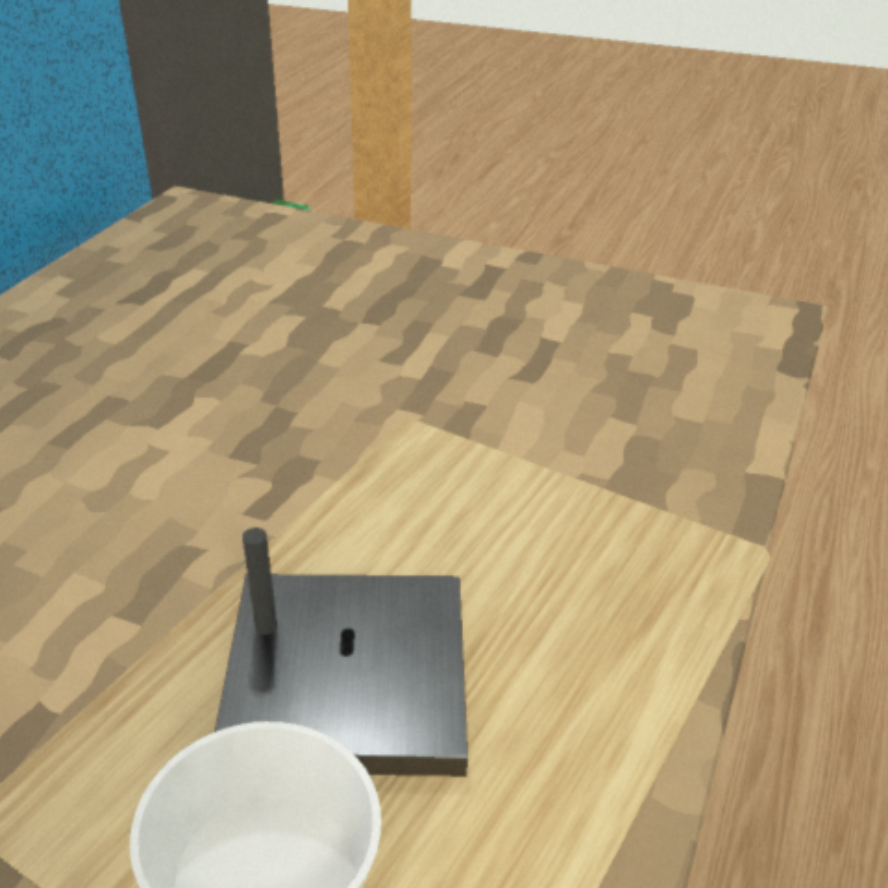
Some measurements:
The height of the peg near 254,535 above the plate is 6.4 cm.
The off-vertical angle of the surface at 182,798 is 12°.
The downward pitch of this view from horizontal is 36°.
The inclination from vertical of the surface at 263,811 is 90°.
